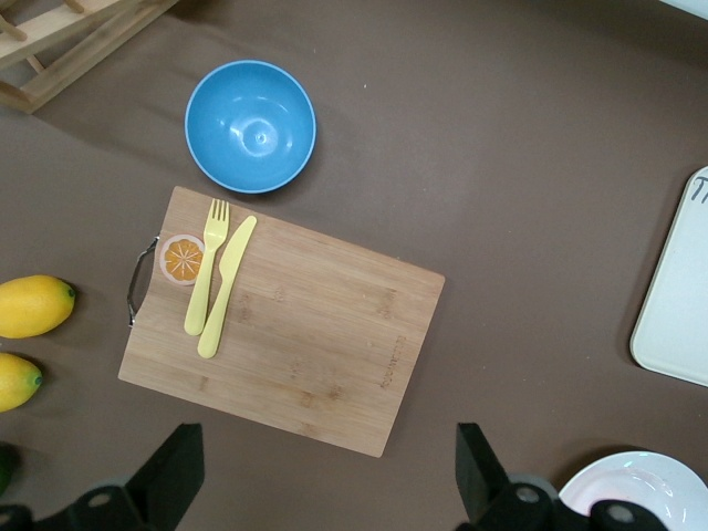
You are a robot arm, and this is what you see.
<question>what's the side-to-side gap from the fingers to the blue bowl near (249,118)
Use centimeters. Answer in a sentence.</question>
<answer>The lateral shift required before the jaws line up with the blue bowl near (249,118) is 11.2 centimeters to the left.</answer>
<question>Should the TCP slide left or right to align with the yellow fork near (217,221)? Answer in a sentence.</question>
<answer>The lateral correction needed for the yellow fork near (217,221) is to the left.</answer>
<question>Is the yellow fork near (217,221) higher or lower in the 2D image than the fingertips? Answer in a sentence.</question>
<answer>In the 2D image, the yellow fork near (217,221) appears higher than the fingertips.</answer>
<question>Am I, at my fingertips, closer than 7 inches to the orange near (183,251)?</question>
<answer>no</answer>
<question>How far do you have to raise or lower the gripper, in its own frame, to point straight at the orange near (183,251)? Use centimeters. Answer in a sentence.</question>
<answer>In the tool frame, the vertical correction needed to align with the orange near (183,251) is 5.5 centimeters up.</answer>
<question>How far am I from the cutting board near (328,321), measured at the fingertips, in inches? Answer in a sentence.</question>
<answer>The separation between the fingertips and the cutting board near (328,321) measures 13.5 inches.</answer>
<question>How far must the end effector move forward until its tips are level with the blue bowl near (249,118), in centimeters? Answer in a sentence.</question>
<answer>Ignoring sideways offset, the blue bowl near (249,118) is ahead of the fingertips along the tool axis by 33.7 centimeters.</answer>
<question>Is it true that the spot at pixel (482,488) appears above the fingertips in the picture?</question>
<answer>No.</answer>
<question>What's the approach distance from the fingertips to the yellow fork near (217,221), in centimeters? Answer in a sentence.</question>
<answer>Looking down the gripper's axis, the fingertips are behind the yellow fork near (217,221) by 33.2 centimeters.</answer>
